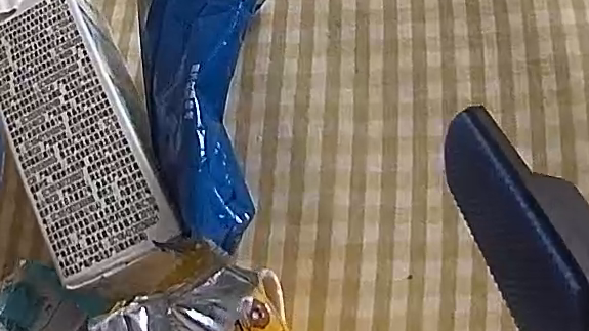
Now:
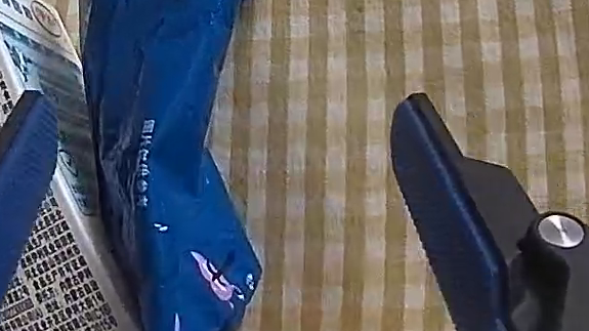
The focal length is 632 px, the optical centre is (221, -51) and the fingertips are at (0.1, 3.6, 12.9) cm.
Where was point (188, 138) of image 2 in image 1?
[222, 83]
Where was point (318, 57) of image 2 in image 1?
[305, 58]
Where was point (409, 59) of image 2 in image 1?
[373, 62]
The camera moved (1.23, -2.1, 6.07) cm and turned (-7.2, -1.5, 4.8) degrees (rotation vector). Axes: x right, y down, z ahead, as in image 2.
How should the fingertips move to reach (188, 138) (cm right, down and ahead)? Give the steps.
Match in image 1: (222, 83)
Lens distortion: small
Without the rotation = (222, 83) rotated by (7.2, 1.5, -4.8) degrees = (246, 1)
Shift in y = 1 - 138 = -137 px
Pixels from centre = 1 - (-51) = 52 px
Depth = (focal length * move down - pixels from centre * move ahead) / shift = (632 * (-2.1) - 52 * 6.07) / (-137) = (-1327.2 - 315.64) / (-137) = -1642.84 / (-137) = 12.0 cm
Right of the camera = (x - centre x) * depth / focal length = (188 - 221) * 12.0 / 632 = -0.6 cm
Down from the camera = (y - centre y) * depth / focal length = (138 - (-51)) * 12.0 / 632 = 3.6 cm
Offset = (right, down, depth) - fingertips = (-0.6, 3.6, 12.0) - (0.1, 3.6, 12.9) = (-0.7, 0.0, -0.9) cm
Between the fingers? yes
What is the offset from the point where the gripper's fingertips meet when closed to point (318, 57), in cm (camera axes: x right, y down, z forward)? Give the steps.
Match in image 1: (305, 58)
Lens distortion: small
Without the rotation = (305, 58) rotated by (7.2, 1.5, -4.8) degrees = (326, -30)
Shift in y = -30 - 57 = -87 px
Pixels from centre = -30 - (-51) = 21 px
Depth = (focal length * move down - pixels from centre * move ahead) / shift = (632 * (-2.1) - 21 * 6.07) / (-87) = (-1327.2 - 127.47) / (-87) = -1454.67 / (-87) = 16.7 cm
Right of the camera = (x - centre x) * depth / focal length = (318 - 221) * 16.7 / 632 = 2.6 cm
Down from the camera = (y - centre y) * depth / focal length = (57 - (-51)) * 16.7 / 632 = 2.9 cm
Offset = (right, down, depth) - fingertips = (2.6, 2.9, 16.7) - (0.1, 3.6, 12.9) = (2.5, -0.7, 3.8) cm
Between the fingers? no
